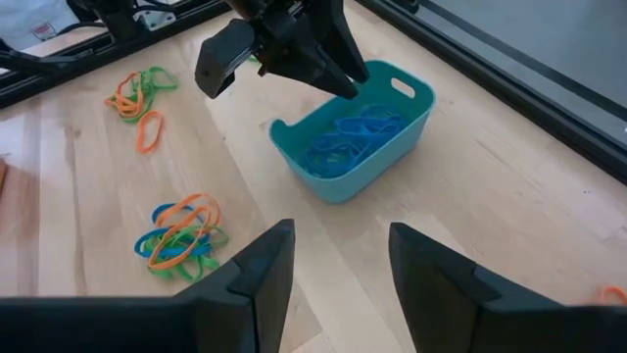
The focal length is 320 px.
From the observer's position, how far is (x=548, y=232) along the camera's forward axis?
27.4 cm

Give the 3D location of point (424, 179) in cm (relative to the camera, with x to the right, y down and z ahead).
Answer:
(11.1, 0.2, 32.3)

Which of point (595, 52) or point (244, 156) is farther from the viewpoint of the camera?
point (595, 52)

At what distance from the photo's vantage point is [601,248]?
0.854 feet

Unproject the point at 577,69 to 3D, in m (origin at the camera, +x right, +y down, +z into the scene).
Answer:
(1.226, -0.510, 1.470)

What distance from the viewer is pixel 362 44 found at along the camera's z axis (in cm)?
46.5

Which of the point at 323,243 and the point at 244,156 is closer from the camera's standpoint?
the point at 323,243

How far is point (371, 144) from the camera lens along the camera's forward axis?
0.329m

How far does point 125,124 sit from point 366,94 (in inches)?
13.34

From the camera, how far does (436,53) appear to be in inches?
16.64

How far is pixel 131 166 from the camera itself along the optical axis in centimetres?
39.9

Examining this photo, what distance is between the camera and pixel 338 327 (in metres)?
0.259

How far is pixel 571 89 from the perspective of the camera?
138.4cm

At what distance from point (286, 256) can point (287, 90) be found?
1.237 feet

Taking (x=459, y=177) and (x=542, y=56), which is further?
(x=542, y=56)

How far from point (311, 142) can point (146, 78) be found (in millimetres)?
303

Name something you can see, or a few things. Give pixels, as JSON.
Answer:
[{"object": "basket", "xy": [392, 131]}]

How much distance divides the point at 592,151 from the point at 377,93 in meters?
0.217
